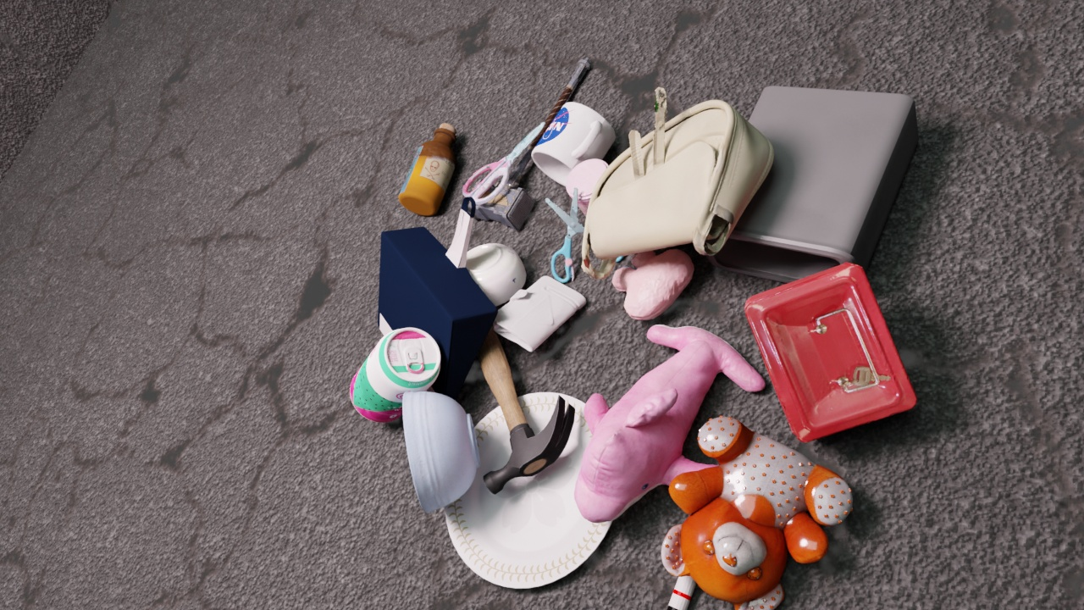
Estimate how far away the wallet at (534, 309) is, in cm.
104.3
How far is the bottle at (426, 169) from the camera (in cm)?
128.5
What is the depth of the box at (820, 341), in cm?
79.4
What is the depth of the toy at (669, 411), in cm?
86.3
